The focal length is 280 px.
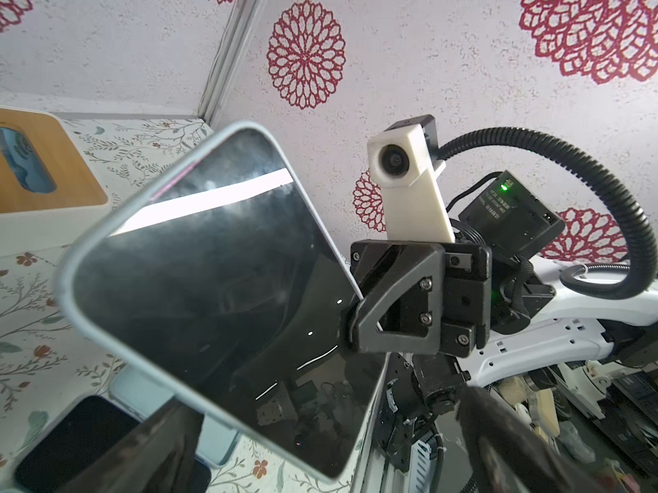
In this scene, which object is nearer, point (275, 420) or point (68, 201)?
point (275, 420)

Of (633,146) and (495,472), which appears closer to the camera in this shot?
(495,472)

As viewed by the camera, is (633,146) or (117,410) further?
(633,146)

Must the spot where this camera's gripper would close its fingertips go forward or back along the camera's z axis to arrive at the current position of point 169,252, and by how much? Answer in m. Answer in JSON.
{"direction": "back", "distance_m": 0.022}

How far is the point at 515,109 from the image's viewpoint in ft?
1.812

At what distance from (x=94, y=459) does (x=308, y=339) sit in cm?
28.2

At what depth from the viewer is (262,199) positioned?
0.094 metres

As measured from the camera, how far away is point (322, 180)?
760 mm

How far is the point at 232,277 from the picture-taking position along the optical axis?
87 millimetres

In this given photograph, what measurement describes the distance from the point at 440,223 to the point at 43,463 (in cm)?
36.4

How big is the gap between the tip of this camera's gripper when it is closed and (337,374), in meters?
0.036

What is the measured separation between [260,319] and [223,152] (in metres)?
0.052

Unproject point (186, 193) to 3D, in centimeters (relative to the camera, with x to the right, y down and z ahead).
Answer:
(-3.8, -1.3, 7.5)

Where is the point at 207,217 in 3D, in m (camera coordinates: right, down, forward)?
(-0.035, -0.008, 0.080)

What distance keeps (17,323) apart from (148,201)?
354mm

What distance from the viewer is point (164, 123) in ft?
2.095

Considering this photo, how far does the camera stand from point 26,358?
0.270 metres

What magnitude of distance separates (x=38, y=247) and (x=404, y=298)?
0.420m

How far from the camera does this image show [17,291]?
297 millimetres

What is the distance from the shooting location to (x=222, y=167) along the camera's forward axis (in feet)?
0.270

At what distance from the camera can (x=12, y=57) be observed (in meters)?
0.416

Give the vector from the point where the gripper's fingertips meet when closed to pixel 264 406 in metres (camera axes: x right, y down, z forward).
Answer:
(-0.023, 0.003, 0.004)

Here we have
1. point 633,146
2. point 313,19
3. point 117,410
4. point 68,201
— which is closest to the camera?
point 117,410

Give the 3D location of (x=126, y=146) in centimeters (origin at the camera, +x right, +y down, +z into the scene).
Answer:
(-38.2, -17.7, 52.4)

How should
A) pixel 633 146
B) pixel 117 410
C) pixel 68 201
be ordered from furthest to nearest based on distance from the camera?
1. pixel 633 146
2. pixel 68 201
3. pixel 117 410

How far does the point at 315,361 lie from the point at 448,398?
1.267 ft

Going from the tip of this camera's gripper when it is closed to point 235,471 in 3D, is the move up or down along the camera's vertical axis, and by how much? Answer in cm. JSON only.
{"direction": "down", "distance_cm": 18.3}
